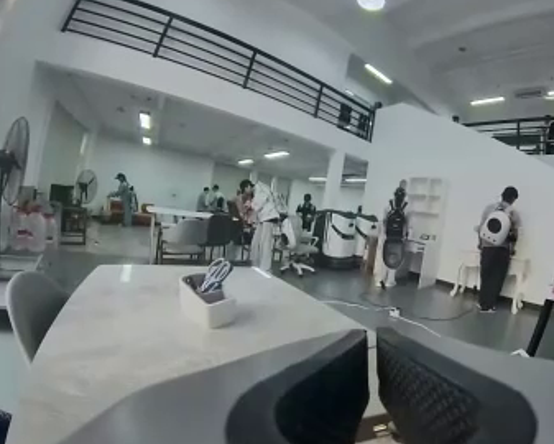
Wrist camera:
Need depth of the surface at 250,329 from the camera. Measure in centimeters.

Approximately 57.8 centimeters.

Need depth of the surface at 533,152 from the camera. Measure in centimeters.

Approximately 301.8 centimeters.

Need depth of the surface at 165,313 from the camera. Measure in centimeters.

Approximately 61.0 centimeters.

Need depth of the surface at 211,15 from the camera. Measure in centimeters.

Approximately 346.0 centimeters.

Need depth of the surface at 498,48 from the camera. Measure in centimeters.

Approximately 347.2 centimeters.

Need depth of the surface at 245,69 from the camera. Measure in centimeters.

Approximately 390.4 centimeters.

